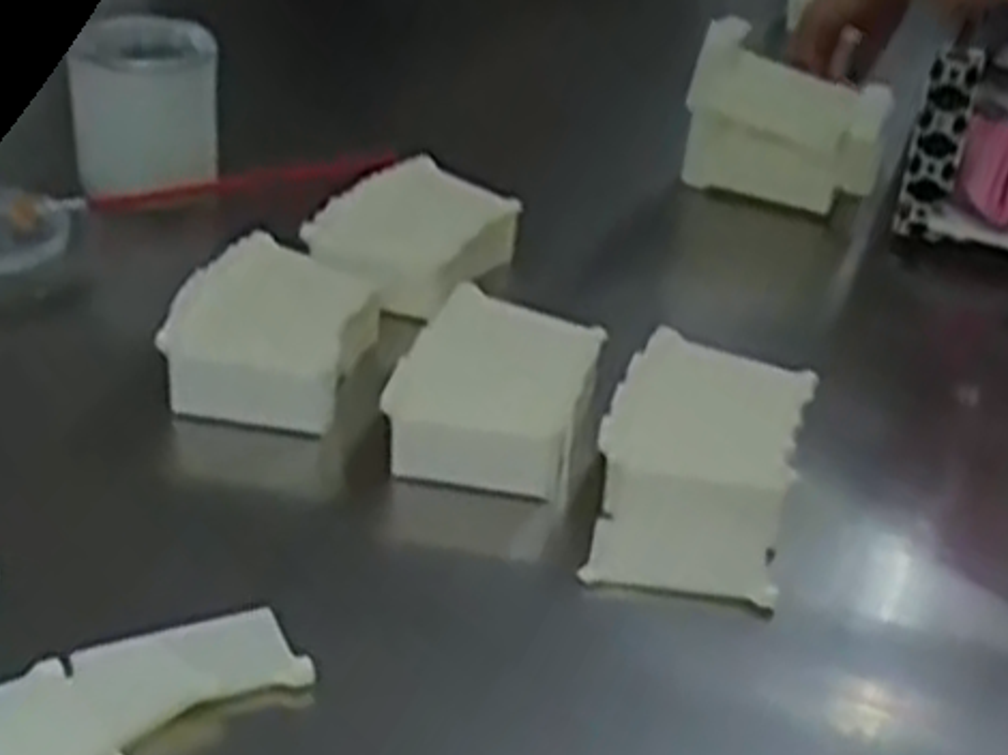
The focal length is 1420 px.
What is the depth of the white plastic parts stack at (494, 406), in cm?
64.2
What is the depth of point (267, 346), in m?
0.650
